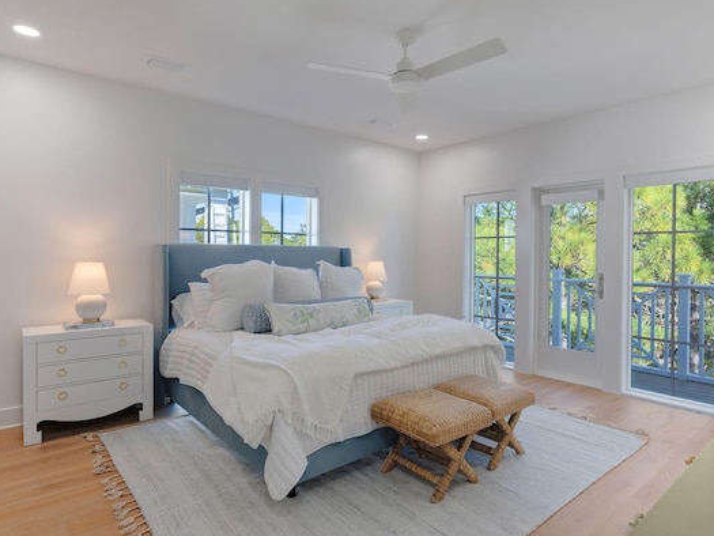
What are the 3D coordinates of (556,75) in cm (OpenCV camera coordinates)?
(153, -148, 336)

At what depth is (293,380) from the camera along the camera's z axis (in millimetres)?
2181

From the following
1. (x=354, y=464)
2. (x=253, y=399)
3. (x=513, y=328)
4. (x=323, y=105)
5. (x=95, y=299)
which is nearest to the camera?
(x=253, y=399)

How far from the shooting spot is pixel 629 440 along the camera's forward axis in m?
3.07

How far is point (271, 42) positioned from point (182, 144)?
148cm

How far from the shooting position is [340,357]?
2429 mm

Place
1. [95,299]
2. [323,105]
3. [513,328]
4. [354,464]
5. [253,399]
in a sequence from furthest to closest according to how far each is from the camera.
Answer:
[513,328]
[323,105]
[95,299]
[354,464]
[253,399]

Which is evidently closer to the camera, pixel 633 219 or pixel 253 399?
pixel 253 399

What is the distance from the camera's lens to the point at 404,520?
2.13 metres

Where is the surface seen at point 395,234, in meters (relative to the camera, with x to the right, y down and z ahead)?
(0.49, -0.43, 5.68)

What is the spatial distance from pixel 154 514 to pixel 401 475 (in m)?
1.31

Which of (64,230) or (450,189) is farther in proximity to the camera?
(450,189)

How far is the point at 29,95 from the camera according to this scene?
321 cm

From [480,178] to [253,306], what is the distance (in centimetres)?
324

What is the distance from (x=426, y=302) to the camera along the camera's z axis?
19.2ft

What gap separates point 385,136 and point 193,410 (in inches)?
142

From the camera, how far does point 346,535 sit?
6.60 ft

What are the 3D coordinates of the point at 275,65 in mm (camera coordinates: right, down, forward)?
(-608, -1503, 3253)

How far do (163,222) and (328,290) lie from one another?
159cm

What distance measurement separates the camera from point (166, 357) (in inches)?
135

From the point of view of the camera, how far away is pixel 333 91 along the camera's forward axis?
12.3ft

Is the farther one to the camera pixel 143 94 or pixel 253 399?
pixel 143 94

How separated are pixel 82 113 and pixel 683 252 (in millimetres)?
5132
